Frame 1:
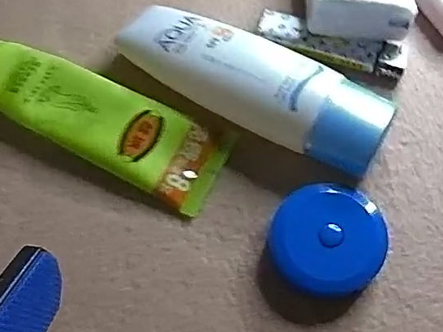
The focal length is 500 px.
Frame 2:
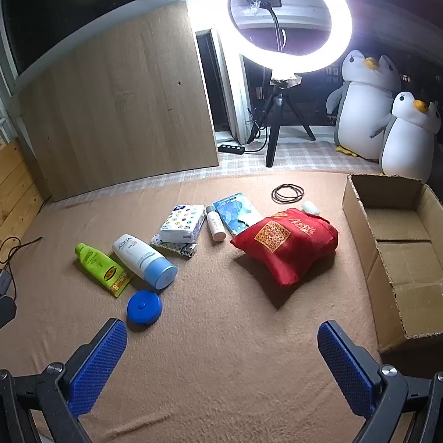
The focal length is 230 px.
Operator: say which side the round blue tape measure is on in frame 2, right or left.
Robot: left
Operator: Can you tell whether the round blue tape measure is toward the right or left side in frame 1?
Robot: right
